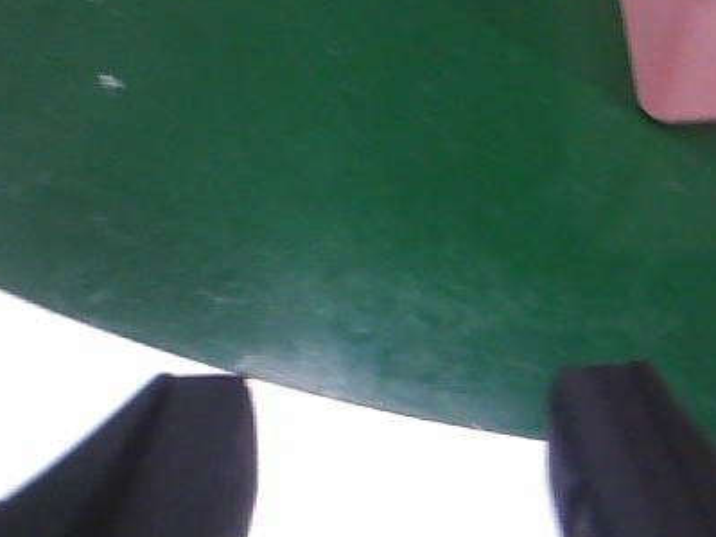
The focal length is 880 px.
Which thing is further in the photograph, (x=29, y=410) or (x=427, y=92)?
(x=427, y=92)

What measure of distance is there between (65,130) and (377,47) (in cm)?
13.5

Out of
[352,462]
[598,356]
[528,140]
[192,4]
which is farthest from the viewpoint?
[192,4]

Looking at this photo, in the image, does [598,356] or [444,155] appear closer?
[598,356]

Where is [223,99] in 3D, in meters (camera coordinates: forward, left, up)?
(0.375, 0.057, 0.071)

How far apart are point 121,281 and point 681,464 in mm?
284

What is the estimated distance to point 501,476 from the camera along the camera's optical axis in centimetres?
26.8

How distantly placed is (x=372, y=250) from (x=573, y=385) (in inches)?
9.49

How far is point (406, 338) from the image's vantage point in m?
0.32

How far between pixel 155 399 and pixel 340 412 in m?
0.18

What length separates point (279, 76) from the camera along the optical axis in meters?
0.38

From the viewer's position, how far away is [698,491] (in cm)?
8.3

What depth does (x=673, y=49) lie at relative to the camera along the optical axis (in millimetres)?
305

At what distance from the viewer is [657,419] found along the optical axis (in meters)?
0.09

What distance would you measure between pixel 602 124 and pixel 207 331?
0.17 metres

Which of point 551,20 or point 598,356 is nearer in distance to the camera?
point 598,356

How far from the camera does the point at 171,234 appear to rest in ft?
1.15

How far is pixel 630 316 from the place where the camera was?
12.51 inches

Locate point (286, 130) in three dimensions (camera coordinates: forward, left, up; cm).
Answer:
(36.6, 3.0, 5.7)

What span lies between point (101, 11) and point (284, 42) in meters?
0.09

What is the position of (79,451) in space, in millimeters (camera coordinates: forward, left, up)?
(93, 28, -18)

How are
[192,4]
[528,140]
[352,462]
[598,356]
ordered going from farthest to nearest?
[192,4] > [528,140] > [598,356] > [352,462]

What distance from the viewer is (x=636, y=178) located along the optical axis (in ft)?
1.12
